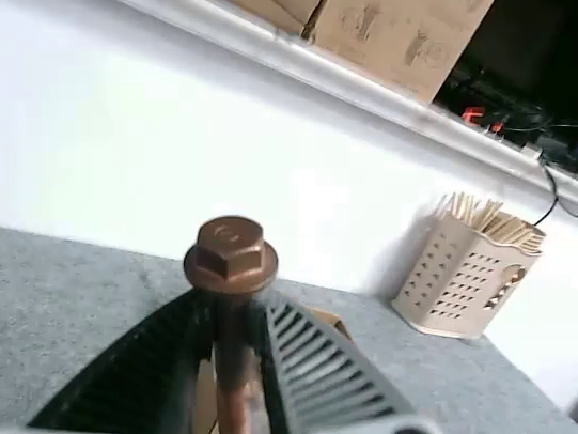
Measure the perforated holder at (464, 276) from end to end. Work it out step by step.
Physical size ≈ 15.7 cm
Opposite edges: (434, 334), (489, 238)
Size in the image = √((489 − 434)² + (334 − 238)²) = 111 px
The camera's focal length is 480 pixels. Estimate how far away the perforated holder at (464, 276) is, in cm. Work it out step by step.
Distance from the camera = focal length × physical size ÷ size in the image = 480 × 15.7 ÷ 111 = 67.9 cm
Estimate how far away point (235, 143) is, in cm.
53.8
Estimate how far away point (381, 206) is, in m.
0.656
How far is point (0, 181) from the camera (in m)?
0.469
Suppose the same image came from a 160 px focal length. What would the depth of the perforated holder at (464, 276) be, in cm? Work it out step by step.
Distance from the camera = focal length × physical size ÷ size in the image = 160 × 15.7 ÷ 111 = 22.6 cm
